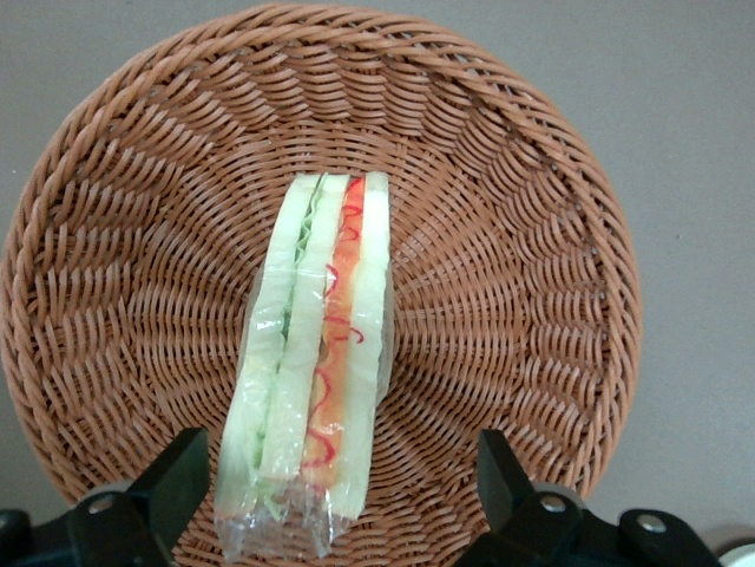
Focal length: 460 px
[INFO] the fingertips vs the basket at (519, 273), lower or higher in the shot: lower
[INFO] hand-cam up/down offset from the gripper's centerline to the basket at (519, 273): 4.7 cm up
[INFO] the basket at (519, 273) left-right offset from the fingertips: 8.7 cm right
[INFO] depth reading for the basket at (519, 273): 24.6 cm
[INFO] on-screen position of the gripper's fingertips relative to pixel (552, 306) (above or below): below
